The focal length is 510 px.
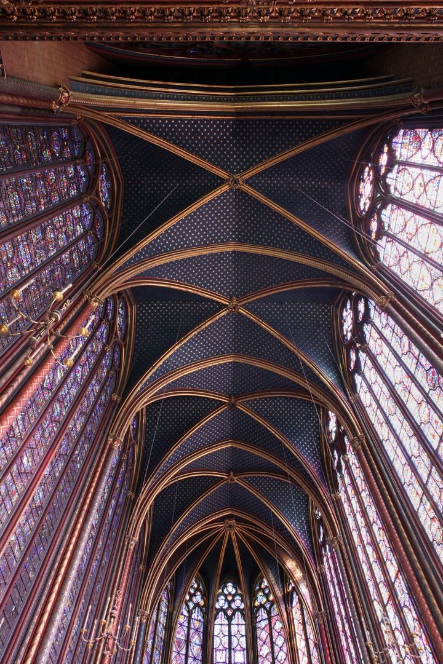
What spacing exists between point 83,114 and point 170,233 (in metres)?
4.36

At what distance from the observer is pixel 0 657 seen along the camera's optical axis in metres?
8.91

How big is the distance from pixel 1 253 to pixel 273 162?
25.7ft

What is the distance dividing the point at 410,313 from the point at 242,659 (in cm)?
1717

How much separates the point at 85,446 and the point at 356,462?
26.2 feet

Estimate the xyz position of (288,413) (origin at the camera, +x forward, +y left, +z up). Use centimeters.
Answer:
(1906, -254, -307)

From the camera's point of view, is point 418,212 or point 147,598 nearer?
point 418,212

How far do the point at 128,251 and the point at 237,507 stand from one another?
13.7 meters

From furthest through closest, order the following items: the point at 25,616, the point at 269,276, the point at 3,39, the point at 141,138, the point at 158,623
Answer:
the point at 158,623, the point at 269,276, the point at 141,138, the point at 25,616, the point at 3,39

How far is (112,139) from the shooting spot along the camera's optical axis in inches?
557

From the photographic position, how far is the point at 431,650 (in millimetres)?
9992

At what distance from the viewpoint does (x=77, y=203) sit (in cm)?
1330

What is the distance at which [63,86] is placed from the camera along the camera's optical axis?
10.6 meters

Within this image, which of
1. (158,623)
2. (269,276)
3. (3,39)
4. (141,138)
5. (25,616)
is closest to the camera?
(3,39)

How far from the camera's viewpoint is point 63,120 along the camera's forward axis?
38.7 feet

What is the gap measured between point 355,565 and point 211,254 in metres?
10.1

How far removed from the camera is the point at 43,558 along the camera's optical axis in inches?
422

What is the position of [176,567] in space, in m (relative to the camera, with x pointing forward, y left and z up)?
(21.97, 1.96, -10.21)

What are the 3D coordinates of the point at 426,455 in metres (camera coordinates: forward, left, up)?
(10.85, -4.38, -2.64)

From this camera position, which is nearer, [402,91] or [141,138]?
[402,91]

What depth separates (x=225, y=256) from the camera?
16.3 metres

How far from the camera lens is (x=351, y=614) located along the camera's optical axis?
46.4 ft
